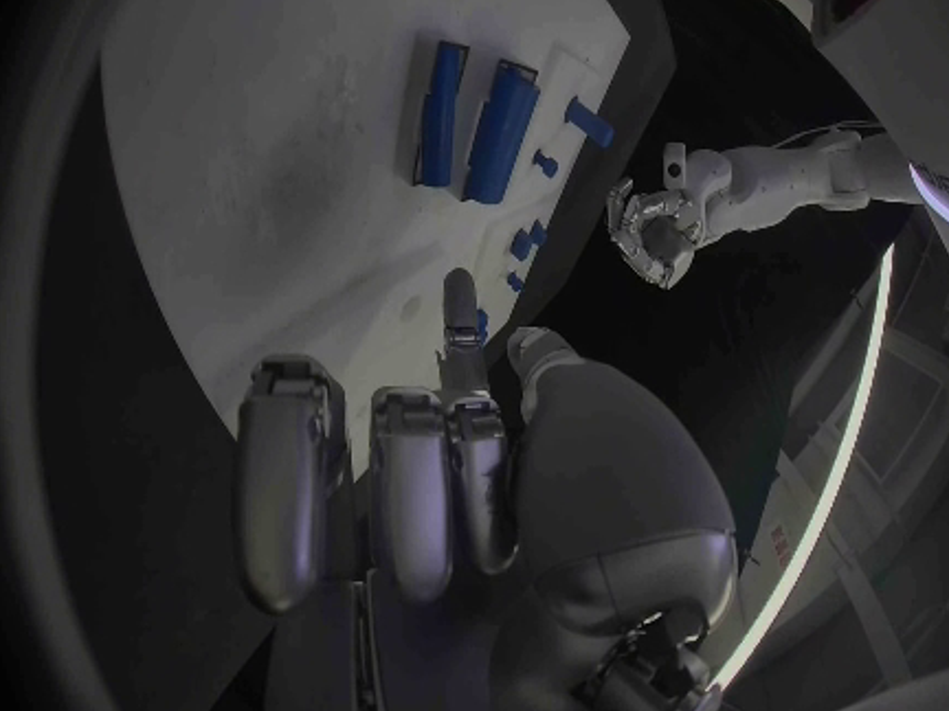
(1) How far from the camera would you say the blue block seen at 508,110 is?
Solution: 5.1 in
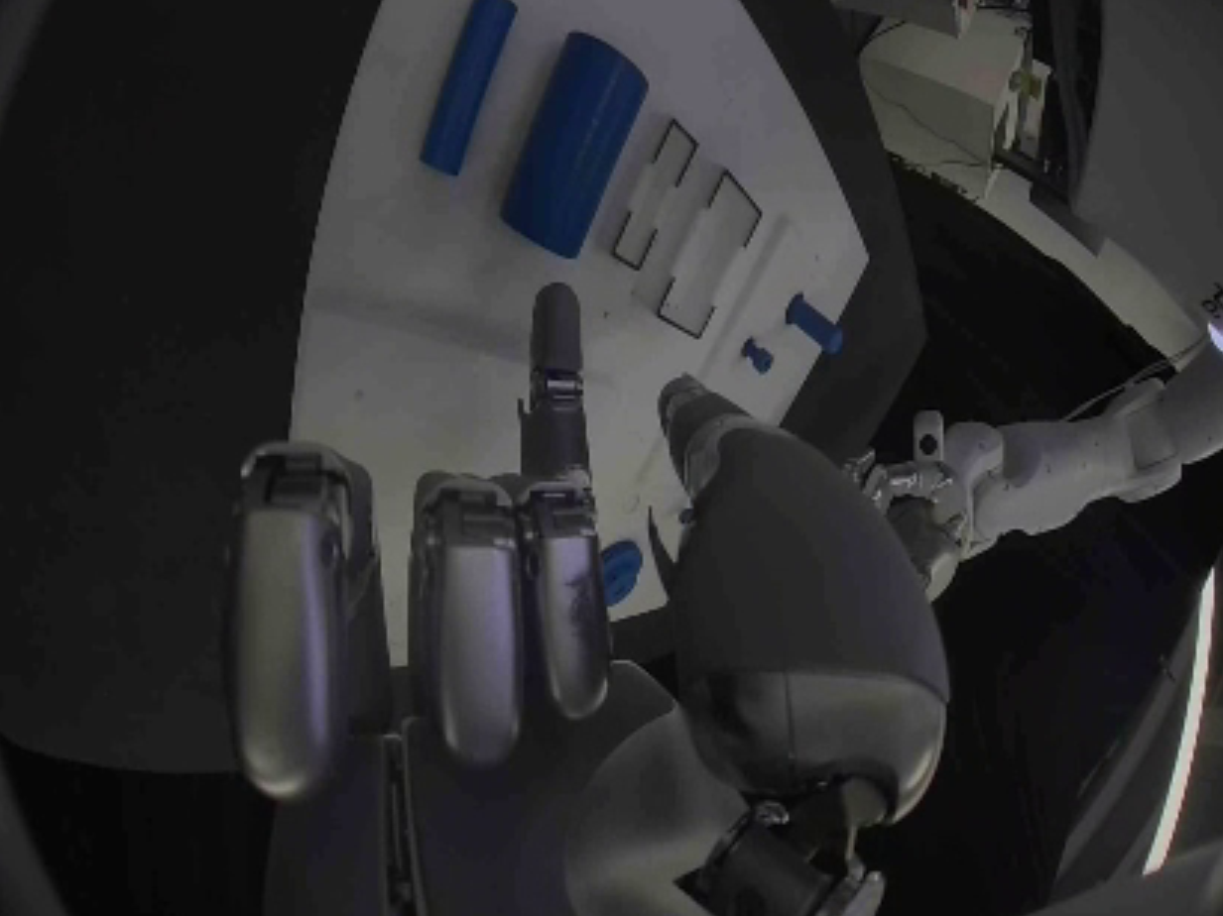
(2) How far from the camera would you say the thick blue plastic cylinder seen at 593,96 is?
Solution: 4.4 in
